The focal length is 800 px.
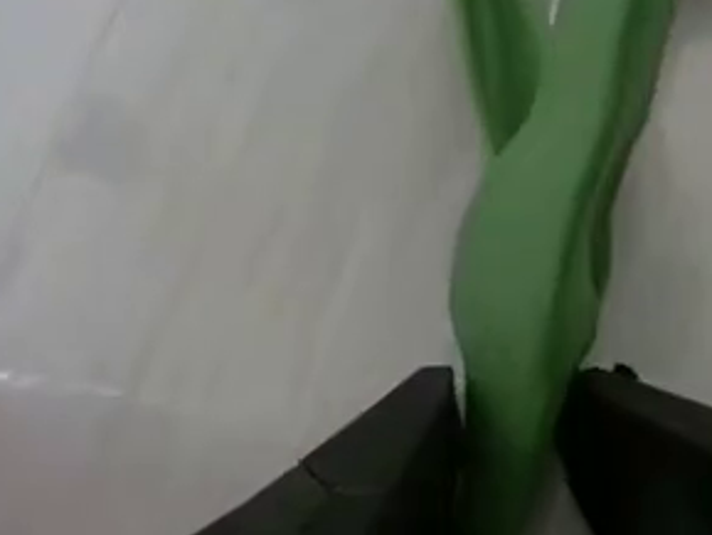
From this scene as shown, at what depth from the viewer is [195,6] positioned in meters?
0.14

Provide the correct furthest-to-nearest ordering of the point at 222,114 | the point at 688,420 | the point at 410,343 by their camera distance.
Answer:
the point at 222,114, the point at 410,343, the point at 688,420

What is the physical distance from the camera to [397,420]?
87mm

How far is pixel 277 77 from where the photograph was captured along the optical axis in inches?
5.34

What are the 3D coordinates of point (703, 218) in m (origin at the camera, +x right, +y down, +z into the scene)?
(0.051, -0.007, 0.112)

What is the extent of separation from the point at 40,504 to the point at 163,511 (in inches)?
0.72

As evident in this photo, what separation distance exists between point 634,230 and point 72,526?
0.294 ft

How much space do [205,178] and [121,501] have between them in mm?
49

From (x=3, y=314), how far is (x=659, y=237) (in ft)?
0.33

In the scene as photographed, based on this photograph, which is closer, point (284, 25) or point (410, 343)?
point (410, 343)

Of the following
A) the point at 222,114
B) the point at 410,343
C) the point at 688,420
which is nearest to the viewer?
the point at 688,420

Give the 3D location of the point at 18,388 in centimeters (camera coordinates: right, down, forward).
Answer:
(-4.9, 1.8, 12.7)

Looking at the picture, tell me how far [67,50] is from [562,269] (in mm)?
98

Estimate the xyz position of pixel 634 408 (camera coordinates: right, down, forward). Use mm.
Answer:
(32, 16, 89)

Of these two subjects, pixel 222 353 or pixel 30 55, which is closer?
pixel 222 353

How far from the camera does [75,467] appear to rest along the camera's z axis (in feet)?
0.40

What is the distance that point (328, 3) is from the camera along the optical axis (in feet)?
0.46

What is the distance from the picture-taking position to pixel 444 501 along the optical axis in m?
0.09

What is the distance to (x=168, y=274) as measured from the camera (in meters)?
0.13

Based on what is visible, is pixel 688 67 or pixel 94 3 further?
pixel 94 3

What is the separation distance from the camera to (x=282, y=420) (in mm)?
115

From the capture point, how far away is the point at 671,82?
120mm

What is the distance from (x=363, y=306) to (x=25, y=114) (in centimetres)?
7.0
